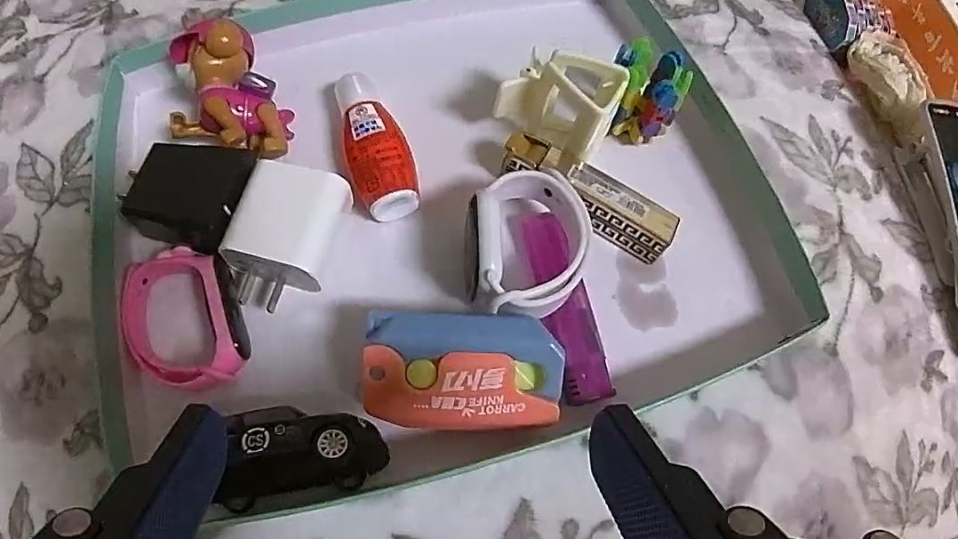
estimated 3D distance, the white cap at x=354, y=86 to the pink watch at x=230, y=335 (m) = 0.127
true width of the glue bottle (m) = 0.028
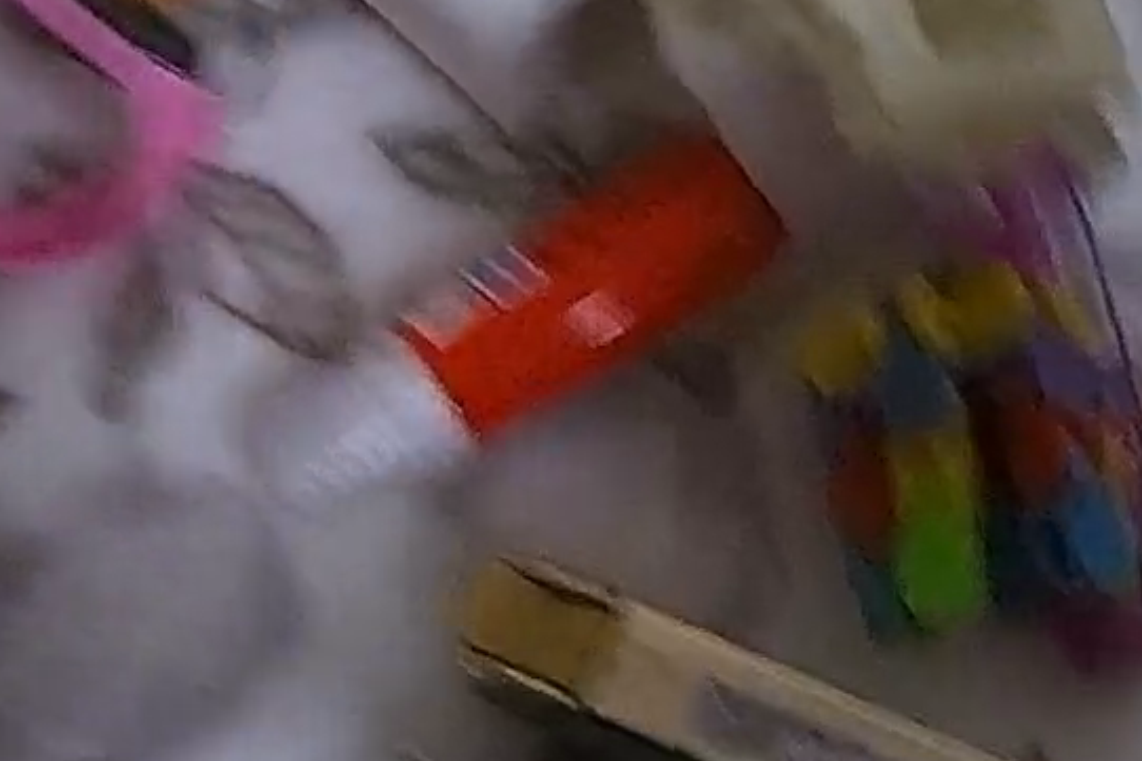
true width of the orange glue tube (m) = 0.021
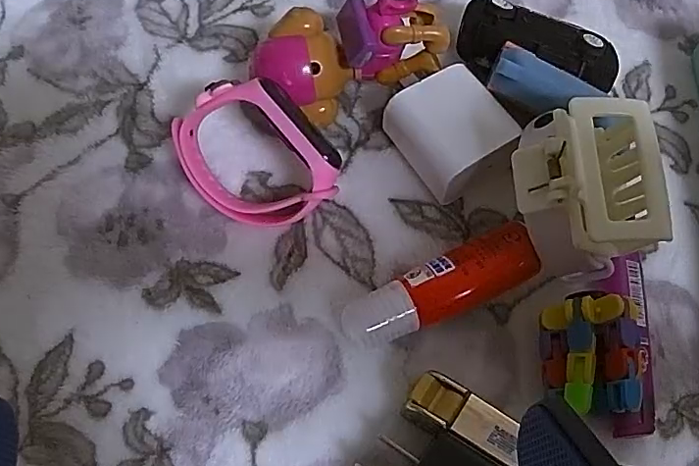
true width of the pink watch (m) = 0.062
